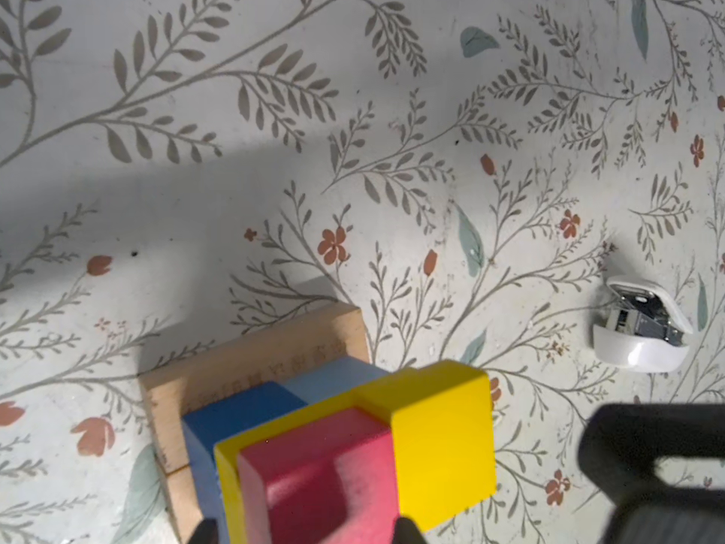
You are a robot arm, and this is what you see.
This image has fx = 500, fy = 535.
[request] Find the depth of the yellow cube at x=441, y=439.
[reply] The depth is 118mm.
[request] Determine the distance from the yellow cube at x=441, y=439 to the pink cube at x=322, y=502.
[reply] Around 32mm, point to point.
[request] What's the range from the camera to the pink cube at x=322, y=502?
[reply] 100mm.
